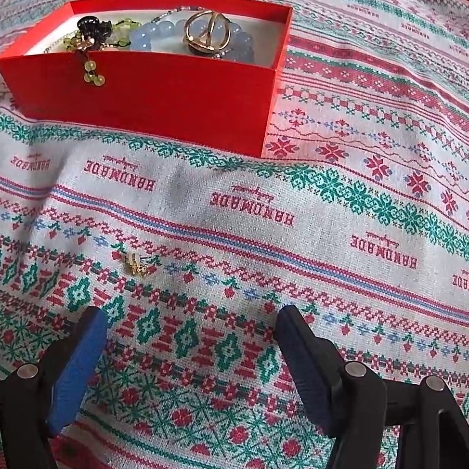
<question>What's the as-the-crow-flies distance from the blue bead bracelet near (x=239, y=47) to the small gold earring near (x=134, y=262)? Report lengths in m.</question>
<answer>0.131</answer>
